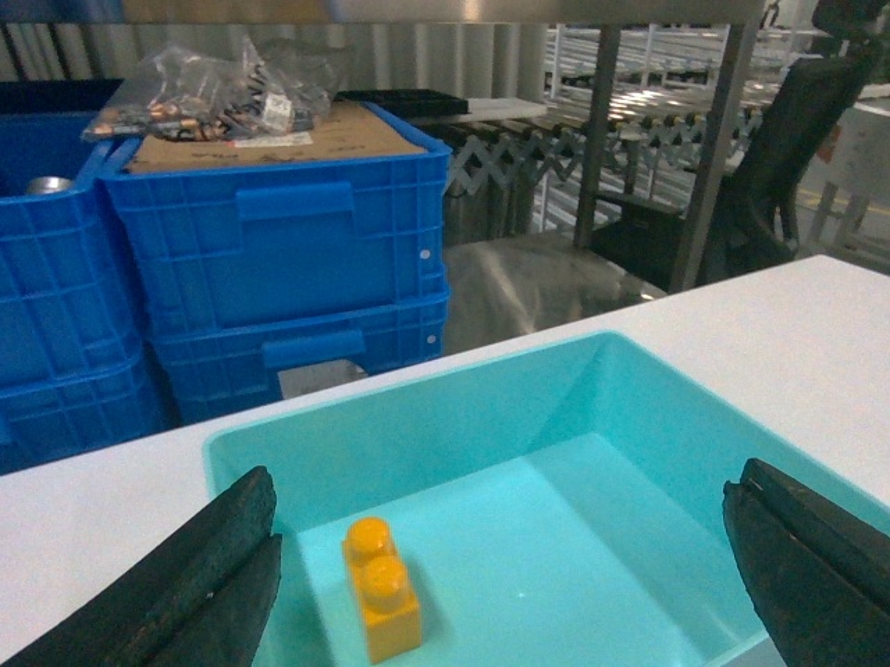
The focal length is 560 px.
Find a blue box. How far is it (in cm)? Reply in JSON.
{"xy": [459, 403], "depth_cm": 41.8}
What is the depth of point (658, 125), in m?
1.698
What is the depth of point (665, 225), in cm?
138.5
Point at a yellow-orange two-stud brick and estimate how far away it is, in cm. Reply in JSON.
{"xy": [383, 605], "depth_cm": 30.0}
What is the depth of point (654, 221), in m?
1.424
